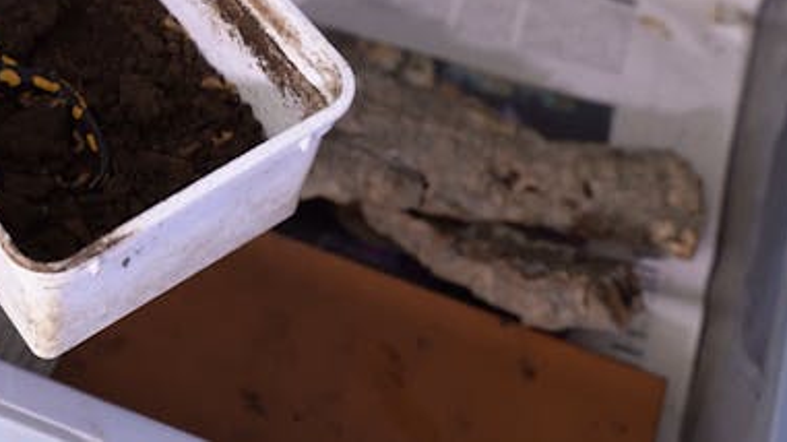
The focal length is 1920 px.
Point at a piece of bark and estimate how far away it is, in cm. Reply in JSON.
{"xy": [494, 164], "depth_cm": 62.8}
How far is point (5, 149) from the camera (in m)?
0.536
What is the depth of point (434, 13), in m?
0.685
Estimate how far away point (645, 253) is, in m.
0.626
